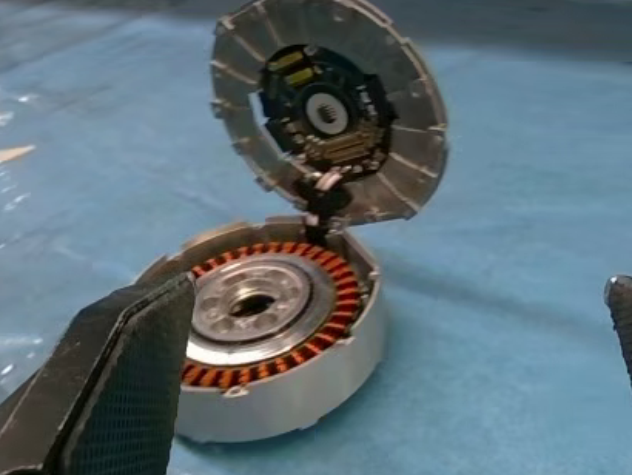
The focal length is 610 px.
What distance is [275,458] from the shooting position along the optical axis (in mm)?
198

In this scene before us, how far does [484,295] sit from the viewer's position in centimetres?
24.5

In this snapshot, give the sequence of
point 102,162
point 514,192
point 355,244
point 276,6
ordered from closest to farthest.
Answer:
point 276,6 → point 355,244 → point 514,192 → point 102,162

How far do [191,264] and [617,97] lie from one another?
288 millimetres

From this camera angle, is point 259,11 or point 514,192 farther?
point 514,192

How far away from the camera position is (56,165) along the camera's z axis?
0.445 meters

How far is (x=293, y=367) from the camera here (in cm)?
19.4

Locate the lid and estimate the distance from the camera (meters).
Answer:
[326, 104], 0.208 meters

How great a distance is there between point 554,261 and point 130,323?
21.6 centimetres

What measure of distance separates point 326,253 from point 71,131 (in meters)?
0.340

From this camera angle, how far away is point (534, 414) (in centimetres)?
19.6

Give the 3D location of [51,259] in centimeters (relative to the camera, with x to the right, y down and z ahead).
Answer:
(-14.4, 1.3, 33.5)

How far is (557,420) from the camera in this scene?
7.57 inches

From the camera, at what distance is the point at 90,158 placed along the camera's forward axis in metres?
0.448

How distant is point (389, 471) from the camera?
188 mm

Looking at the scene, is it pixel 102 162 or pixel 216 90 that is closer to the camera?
pixel 216 90

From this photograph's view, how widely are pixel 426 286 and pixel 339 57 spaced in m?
0.107

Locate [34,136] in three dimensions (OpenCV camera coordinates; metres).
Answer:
(-0.229, -0.082, 0.502)
